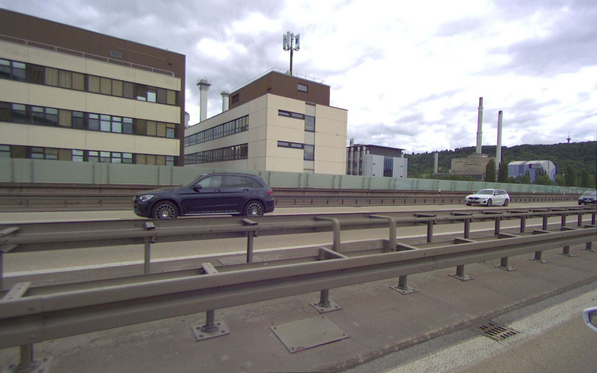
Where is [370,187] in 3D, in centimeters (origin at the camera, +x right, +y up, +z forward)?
(567, 12, 2477)

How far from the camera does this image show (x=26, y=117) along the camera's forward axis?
107 feet

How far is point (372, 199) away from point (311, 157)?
21.6 metres

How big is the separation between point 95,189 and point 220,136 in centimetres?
3892

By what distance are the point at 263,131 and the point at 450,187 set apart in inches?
922

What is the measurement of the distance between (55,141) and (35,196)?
26.6 meters

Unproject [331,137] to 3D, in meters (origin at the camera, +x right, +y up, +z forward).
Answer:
(4.70, 7.57, 47.32)

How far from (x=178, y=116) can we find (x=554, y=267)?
43004 millimetres

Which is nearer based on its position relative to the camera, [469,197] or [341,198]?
[341,198]

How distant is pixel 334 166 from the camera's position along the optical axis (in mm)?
47925

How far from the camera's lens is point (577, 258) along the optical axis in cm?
635

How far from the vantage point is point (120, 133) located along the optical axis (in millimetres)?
37555

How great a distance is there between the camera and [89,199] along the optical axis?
15.1 meters

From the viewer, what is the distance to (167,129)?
43.9 m

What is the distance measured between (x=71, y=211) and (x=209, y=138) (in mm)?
48019

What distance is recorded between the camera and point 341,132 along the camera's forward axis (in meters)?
48.5

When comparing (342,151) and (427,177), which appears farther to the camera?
(342,151)

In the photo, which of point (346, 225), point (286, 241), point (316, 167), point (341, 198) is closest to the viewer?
point (346, 225)

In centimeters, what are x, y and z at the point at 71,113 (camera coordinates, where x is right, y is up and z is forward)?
(-2609, 820, 3480)

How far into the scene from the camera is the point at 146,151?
39.4m

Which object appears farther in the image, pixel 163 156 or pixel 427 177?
pixel 163 156

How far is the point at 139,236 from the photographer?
3.96 metres

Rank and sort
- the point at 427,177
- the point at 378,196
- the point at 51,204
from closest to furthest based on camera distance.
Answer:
1. the point at 51,204
2. the point at 378,196
3. the point at 427,177
